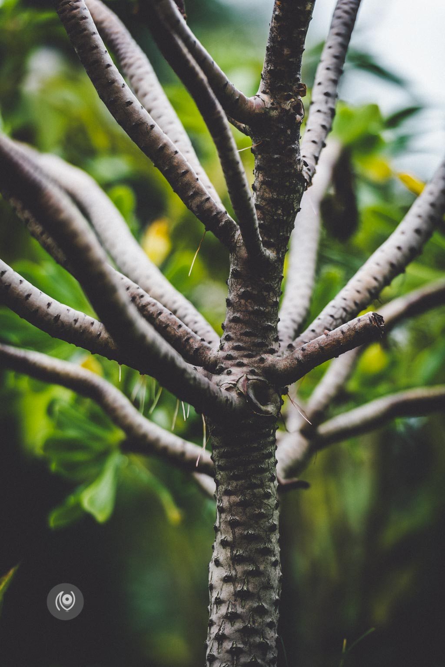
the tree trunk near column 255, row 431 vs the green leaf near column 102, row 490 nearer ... the tree trunk
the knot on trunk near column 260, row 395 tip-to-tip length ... 1.1 in
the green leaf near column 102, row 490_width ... 1.0 in
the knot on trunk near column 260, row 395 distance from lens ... 11.8 in
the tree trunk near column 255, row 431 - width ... 1.4 in
